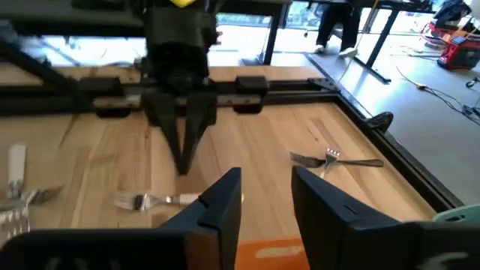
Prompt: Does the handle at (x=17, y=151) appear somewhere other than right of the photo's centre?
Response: Yes

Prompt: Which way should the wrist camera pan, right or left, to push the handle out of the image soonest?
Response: Right

